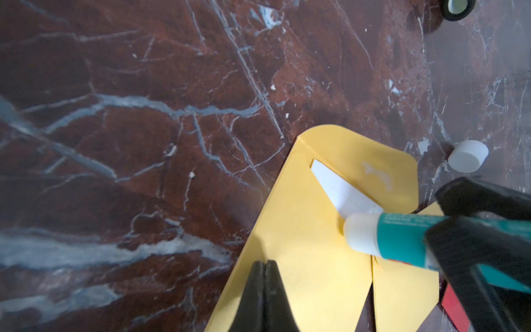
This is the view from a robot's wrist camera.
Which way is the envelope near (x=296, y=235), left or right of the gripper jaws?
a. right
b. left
a. right
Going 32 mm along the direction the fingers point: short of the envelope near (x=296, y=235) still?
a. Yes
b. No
b. No
